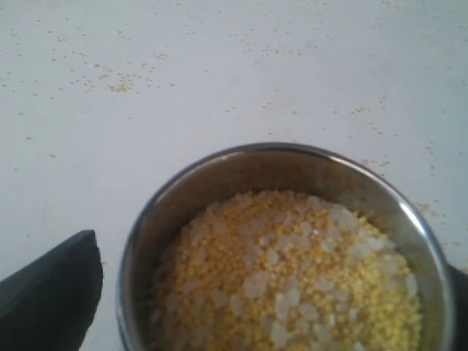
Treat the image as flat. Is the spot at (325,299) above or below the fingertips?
The spot at (325,299) appears below the fingertips in the image.
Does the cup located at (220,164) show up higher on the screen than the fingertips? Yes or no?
Yes.
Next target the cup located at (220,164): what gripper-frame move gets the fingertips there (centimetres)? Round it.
Go 0 centimetres left, 4 centimetres up and 1 centimetre back.
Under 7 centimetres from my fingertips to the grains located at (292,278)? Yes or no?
Yes.
